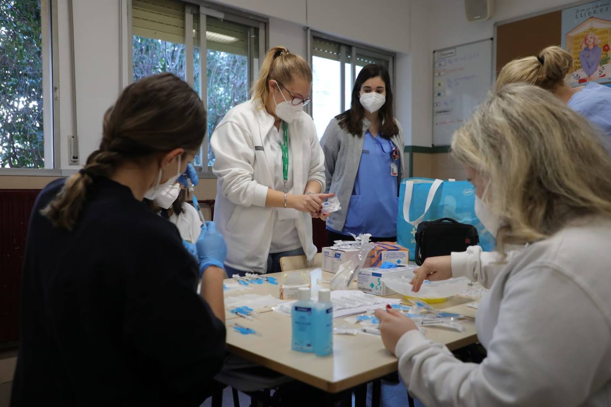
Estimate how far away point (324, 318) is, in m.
1.207
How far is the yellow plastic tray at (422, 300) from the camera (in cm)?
175.0
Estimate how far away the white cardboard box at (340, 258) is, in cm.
223.8
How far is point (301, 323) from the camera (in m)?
1.231
